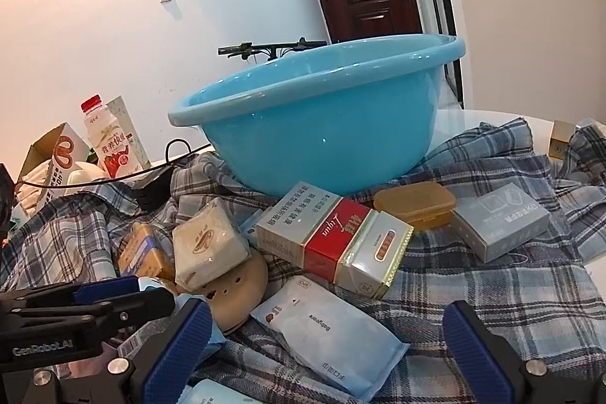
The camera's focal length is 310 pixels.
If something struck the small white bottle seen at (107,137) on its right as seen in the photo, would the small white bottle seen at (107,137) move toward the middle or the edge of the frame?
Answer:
The edge
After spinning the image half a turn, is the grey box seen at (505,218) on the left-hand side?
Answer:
Yes
